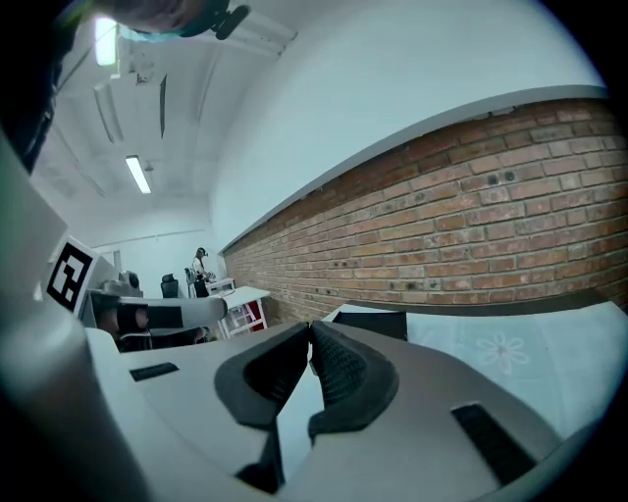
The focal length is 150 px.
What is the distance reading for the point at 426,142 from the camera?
0.41 metres

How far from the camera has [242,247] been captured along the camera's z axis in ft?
6.66

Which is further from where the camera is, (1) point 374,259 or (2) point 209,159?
(2) point 209,159

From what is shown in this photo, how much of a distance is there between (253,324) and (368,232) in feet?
3.95

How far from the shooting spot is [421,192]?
1.569 feet

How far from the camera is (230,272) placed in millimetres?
3018

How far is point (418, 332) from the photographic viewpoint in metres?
0.39

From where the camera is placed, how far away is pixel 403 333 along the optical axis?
0.33 m

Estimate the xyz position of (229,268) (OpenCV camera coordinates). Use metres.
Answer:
(-1.849, 0.432, 3.001)

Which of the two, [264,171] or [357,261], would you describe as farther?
[264,171]

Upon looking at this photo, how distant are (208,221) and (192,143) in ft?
6.56

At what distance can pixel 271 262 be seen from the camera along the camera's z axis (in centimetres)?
142.8

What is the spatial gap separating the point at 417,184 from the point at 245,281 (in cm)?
238.7

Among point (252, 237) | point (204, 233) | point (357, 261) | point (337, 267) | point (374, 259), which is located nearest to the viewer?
point (374, 259)

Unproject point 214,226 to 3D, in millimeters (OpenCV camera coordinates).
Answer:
(-2231, -491, 2980)

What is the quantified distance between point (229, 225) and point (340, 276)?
71.82 inches

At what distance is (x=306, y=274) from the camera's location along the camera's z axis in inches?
41.50

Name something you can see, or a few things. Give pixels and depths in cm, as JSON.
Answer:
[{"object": "black box", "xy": [375, 323], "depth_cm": 41.8}]
